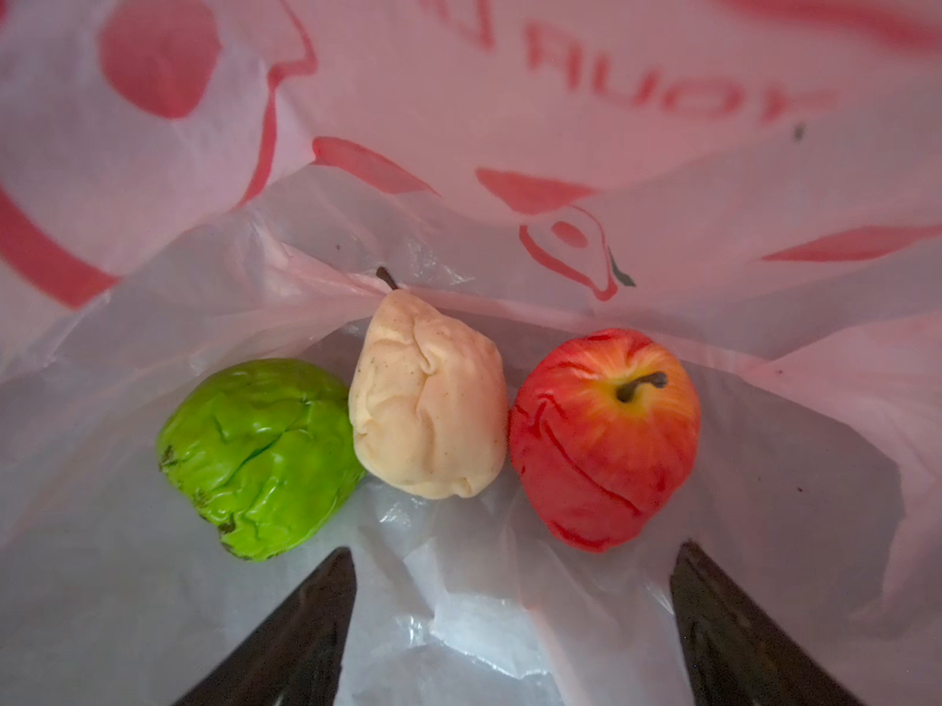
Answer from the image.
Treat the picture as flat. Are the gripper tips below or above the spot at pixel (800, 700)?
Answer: Above.
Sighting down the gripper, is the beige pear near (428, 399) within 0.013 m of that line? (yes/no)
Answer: No.
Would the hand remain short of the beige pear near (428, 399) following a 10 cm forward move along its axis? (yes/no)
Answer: No.
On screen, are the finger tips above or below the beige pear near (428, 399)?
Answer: Below.
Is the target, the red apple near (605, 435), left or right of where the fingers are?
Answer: Right.
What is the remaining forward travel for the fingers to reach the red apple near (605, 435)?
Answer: 0.046 m.
